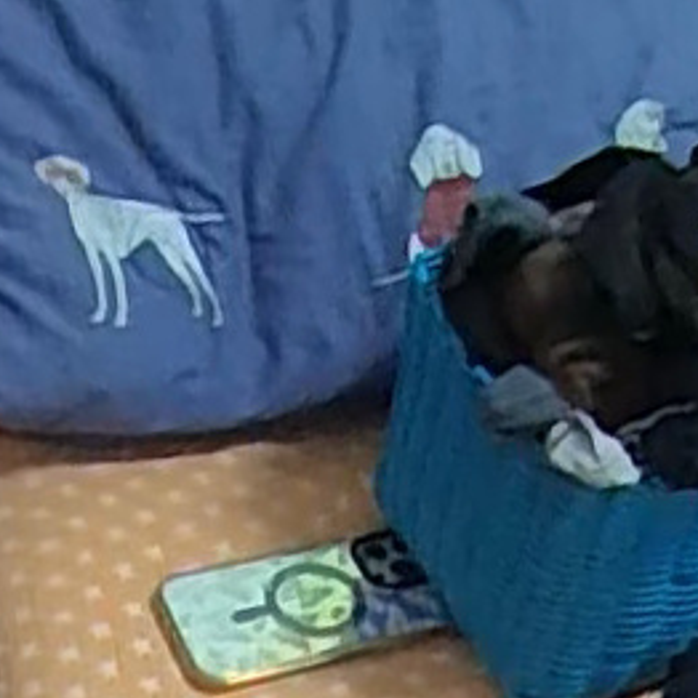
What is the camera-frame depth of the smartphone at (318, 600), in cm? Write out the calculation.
Edges: (167, 640), (428, 579)
True size across the line of sight ≈ 14.6 cm
Size in pixels = √((428 − 167)² + (640 − 579)²) = 268 px
Focal length ≈ 1580 px
Distance from the camera = focal length × true size / size in pixels = 1580 × 14.6 / 268 = 86.1 cm
